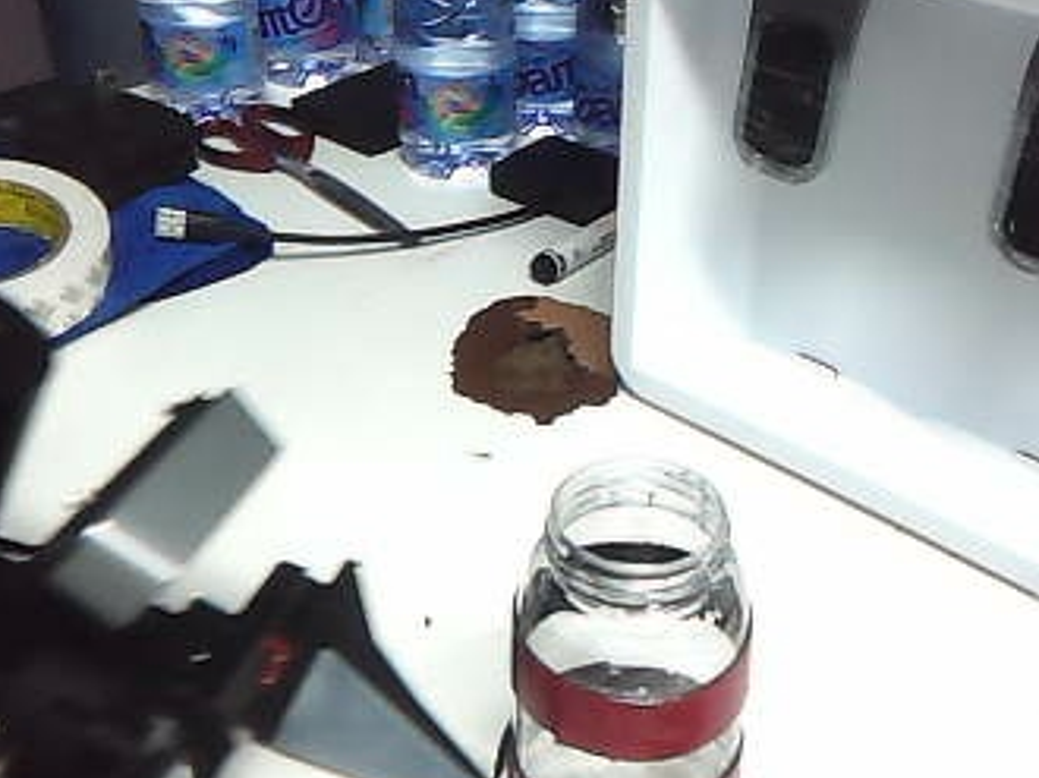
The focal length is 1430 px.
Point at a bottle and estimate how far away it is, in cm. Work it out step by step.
Location: (451, 1)
Edge pixels: (393, 16), (510, 12)
Size in the image = √((510 − 393)² + (16 − 12)²) = 117 px
Actual size ≈ 6.2 cm
Distance from the camera = focal length × actual size / size in the image = 1430 × 6.2 / 117 = 75.8 cm
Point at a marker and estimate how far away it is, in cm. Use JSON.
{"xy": [558, 263], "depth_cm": 70.8}
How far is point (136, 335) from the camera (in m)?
0.654
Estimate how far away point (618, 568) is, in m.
0.342
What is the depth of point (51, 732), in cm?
35.8
